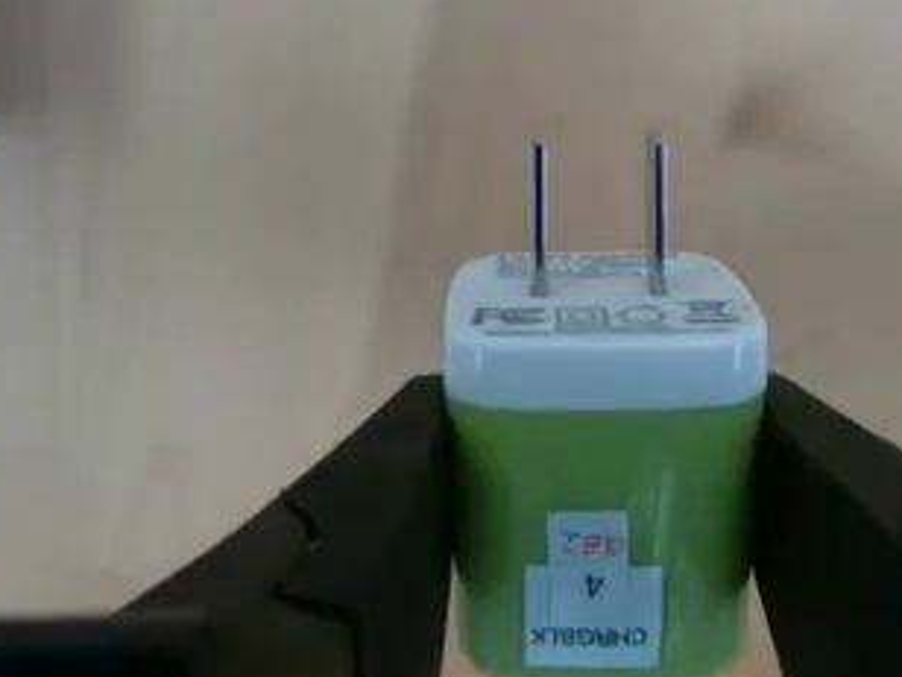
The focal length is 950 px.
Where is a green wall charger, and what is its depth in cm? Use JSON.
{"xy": [607, 467], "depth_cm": 8.8}
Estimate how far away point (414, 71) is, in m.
0.14
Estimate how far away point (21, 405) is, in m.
0.16
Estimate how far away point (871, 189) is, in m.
0.14
